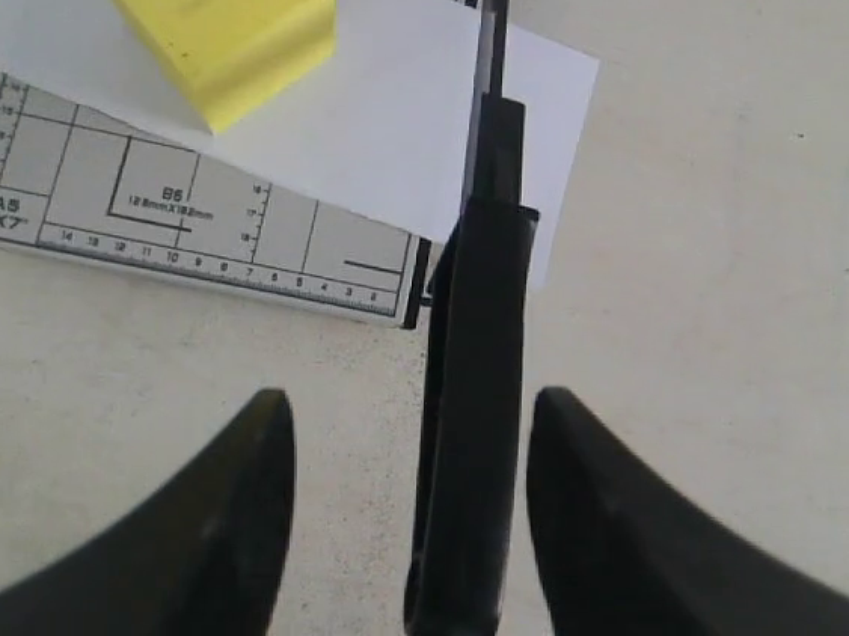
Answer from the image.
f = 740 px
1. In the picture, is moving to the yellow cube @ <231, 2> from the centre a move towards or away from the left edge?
towards
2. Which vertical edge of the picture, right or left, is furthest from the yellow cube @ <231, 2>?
right
